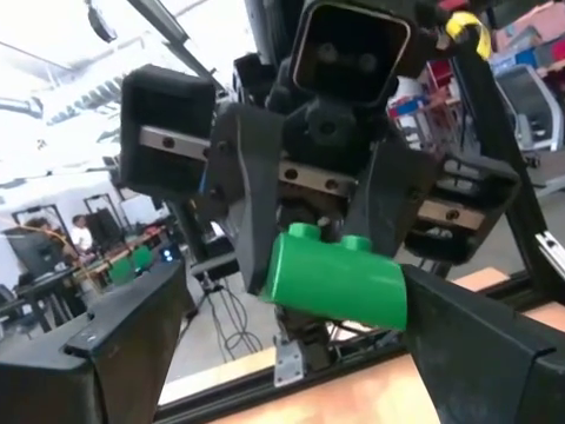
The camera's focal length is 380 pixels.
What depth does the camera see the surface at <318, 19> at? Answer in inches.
About 6.4 inches.

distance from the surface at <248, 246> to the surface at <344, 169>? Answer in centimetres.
They're about 8.4 centimetres apart.

